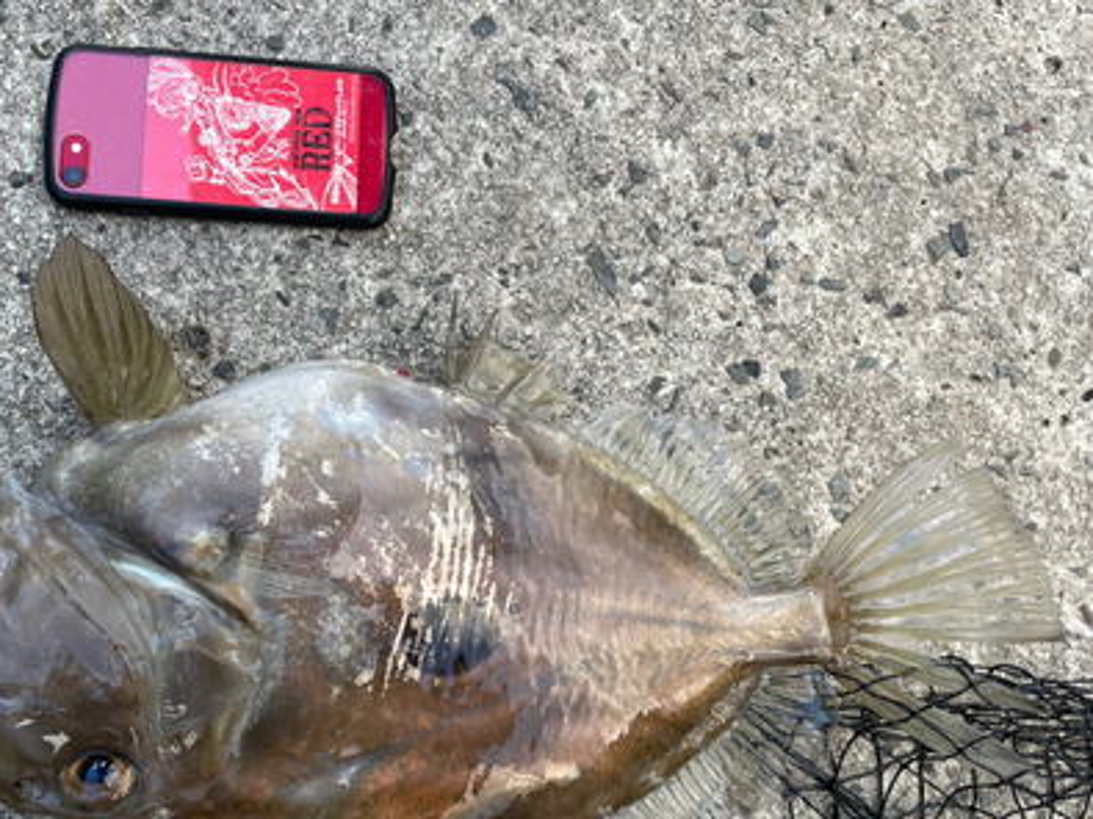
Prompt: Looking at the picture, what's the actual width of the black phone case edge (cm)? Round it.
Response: 7 cm or so.

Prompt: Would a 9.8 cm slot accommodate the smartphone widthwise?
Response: yes

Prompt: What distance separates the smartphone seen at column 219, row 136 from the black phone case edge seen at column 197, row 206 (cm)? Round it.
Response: Looks like 3 cm.

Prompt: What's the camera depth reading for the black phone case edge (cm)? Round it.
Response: Somewhere near 53 cm.

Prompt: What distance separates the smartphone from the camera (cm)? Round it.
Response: Depth: 54 cm.

